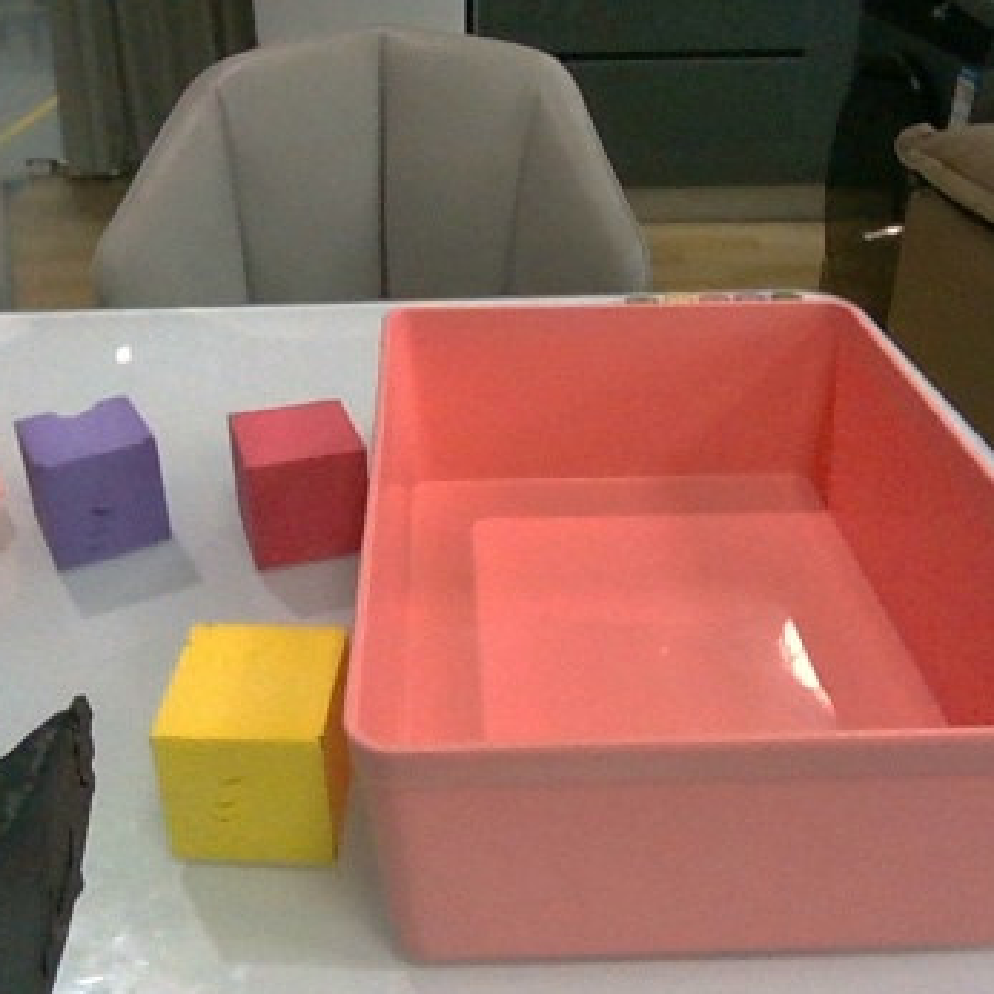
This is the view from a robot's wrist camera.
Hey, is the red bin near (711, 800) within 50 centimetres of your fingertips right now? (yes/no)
Yes.

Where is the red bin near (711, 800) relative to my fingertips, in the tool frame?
Right by 7.4 centimetres; down by 17.8 centimetres; forward by 16.1 centimetres.

